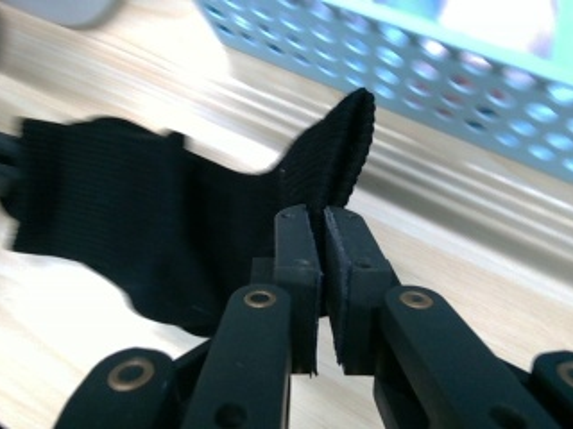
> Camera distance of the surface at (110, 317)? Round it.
Approximately 8 in.
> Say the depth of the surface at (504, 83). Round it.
Approximately 5 in.
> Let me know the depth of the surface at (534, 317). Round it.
Approximately 7 in.
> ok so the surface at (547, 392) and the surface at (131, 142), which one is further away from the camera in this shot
The surface at (131, 142).
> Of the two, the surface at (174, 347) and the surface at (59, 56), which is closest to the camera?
The surface at (174, 347).
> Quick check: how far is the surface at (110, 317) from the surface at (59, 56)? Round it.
Approximately 7 in.
